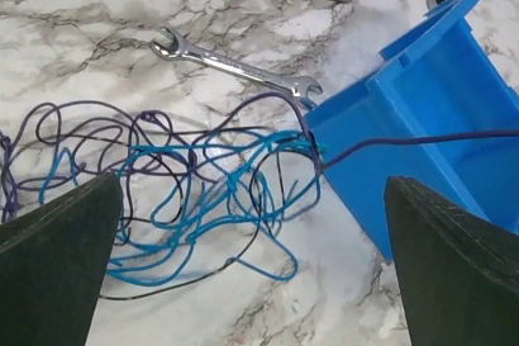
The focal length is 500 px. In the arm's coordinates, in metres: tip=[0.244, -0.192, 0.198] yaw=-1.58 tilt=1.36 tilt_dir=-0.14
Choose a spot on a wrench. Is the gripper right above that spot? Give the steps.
Wrench: pixel (176, 48)
Going straight down, the gripper lands at: (103, 276)
Offset right in the image ≈ 0.027 m
Offset up in the image ≈ 0.162 m
Image right, in the arm's axes = (cos(yaw), sin(yaw)) = (cos(-1.58), sin(-1.58)) = (-0.009, -1.000)
Image up, in the arm's axes = (-sin(yaw), cos(yaw)) = (1.000, -0.009)
Move = offset right × image right + offset up × image up = 0.027 × (-0.009, -1.000) + 0.162 × (1.000, -0.009) = (0.162, -0.028) m
Goal = tip + move = (0.244, -0.192) + (0.162, -0.028) = (0.406, -0.220) m
Length of the move = √(0.162² + (-0.028)²) = 0.164 m
Lined up (within 0.02 m)? 0.164 ≥ 0.02, so no
